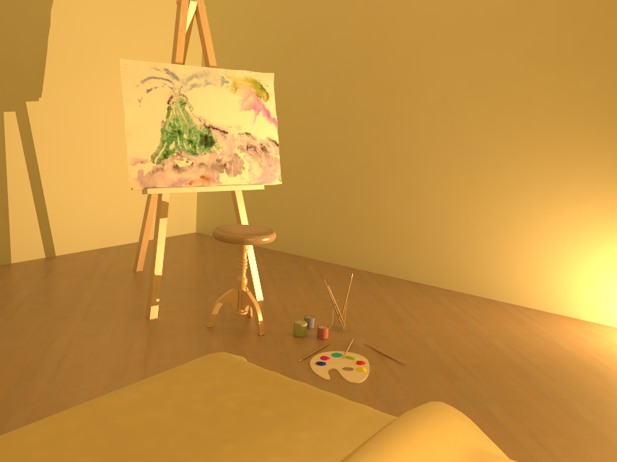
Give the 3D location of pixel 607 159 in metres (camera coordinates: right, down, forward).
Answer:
(1.82, -0.44, 3.96)

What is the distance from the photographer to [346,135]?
16.4ft

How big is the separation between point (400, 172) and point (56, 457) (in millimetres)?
3685

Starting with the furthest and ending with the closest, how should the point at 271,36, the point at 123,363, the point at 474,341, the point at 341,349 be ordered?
the point at 271,36, the point at 474,341, the point at 341,349, the point at 123,363

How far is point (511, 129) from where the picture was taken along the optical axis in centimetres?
427

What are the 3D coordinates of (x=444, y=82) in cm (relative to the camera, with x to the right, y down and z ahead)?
(95, -104, 449)

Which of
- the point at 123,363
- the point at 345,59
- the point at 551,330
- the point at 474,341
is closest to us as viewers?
the point at 123,363

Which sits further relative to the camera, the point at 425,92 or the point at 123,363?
the point at 425,92

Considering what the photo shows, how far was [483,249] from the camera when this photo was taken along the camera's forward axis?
4.48 meters

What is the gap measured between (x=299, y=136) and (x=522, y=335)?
2412 millimetres

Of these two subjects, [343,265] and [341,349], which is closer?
[341,349]

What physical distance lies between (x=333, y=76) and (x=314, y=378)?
109 inches

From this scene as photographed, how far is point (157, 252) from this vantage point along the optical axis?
3.63 m

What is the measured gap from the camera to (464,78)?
173 inches

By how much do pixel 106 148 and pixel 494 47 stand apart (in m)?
3.02

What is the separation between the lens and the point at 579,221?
410cm

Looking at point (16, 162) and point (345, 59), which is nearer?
point (16, 162)

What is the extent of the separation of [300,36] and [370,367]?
3.01 metres

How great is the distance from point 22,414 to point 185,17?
7.82 feet

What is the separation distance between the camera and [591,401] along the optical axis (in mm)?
2954

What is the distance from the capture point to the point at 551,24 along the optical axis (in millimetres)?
4044

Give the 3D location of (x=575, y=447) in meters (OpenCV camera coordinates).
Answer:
(1.03, 0.83, 2.53)

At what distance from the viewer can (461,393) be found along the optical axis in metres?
2.93
